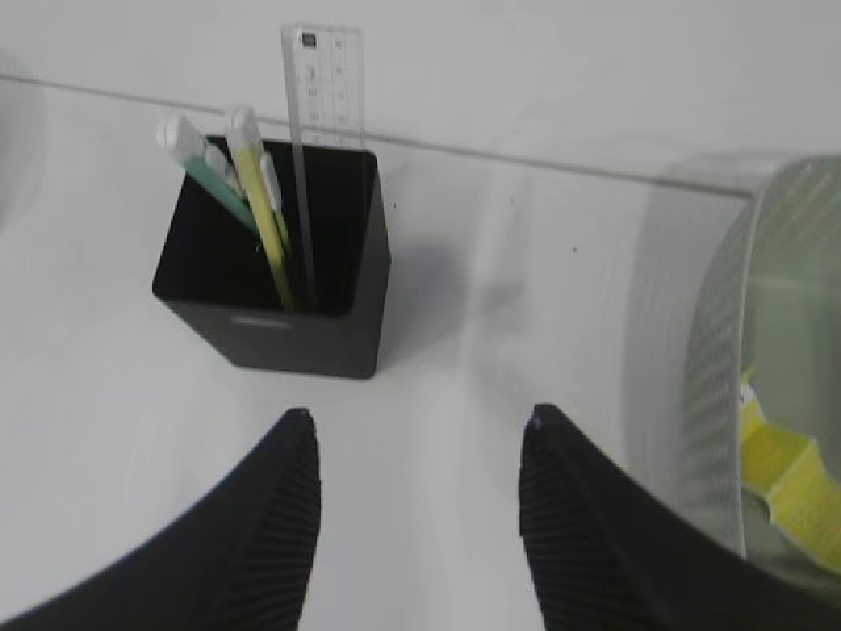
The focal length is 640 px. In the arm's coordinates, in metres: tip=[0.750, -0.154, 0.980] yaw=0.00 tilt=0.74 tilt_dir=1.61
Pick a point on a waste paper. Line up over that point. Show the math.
Waste paper: at (789, 466)
Where the gripper would land: (424, 469)
Offset right in the picture ≈ 0.160 m
Offset up in the picture ≈ -0.001 m
Picture right, in the arm's axes = (cos(yaw), sin(yaw)) = (cos(0.00), sin(0.00)) = (1.000, 0.000)
Picture up, in the arm's axes = (-sin(yaw), cos(yaw)) = (0.000, 1.000)
Move = offset right × picture right + offset up × picture up = 0.160 × (1.000, 0.000) + (-0.001) × (0.000, 1.000) = (0.160, -0.001) m
Goal = tip + move = (0.750, -0.154) + (0.160, -0.001) = (0.910, -0.155) m
Length of the move = √(0.160² + (-0.001)²) = 0.160 m
Lined up to begin with (within 0.02 m)? 0.160 ≥ 0.02, so no
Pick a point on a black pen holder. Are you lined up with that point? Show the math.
Black pen holder: at (305, 342)
Where the gripper would land: (424, 469)
Offset right in the picture ≈ -0.047 m
Offset up in the picture ≈ 0.047 m
Picture right, in the arm's axes = (cos(yaw), sin(yaw)) = (cos(0.00), sin(0.00)) = (1.000, 0.000)
Picture up, in the arm's axes = (-sin(yaw), cos(yaw)) = (0.000, 1.000)
Move = offset right × picture right + offset up × picture up = -0.047 × (1.000, 0.000) + 0.047 × (0.000, 1.000) = (-0.047, 0.047) m
Goal = tip + move = (0.750, -0.154) + (-0.047, 0.047) = (0.703, -0.107) m
Length of the move = √((-0.047)² + 0.047²) = 0.066 m
Lined up (within 0.02 m)? 0.066 ≥ 0.02, so no
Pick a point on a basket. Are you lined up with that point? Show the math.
Basket: at (716, 381)
Where the gripper would land: (424, 469)
Offset right in the picture ≈ 0.113 m
Offset up in the picture ≈ 0.028 m
Picture right, in the arm's axes = (cos(yaw), sin(yaw)) = (cos(0.00), sin(0.00)) = (1.000, 0.000)
Picture up, in the arm's axes = (-sin(yaw), cos(yaw)) = (0.000, 1.000)
Move = offset right × picture right + offset up × picture up = 0.113 × (1.000, 0.000) + 0.028 × (0.000, 1.000) = (0.113, 0.028) m
Goal = tip + move = (0.750, -0.154) + (0.113, 0.028) = (0.863, -0.126) m
Length of the move = √(0.113² + 0.028²) = 0.116 m
Lined up (within 0.02 m)? 0.116 ≥ 0.02, so no
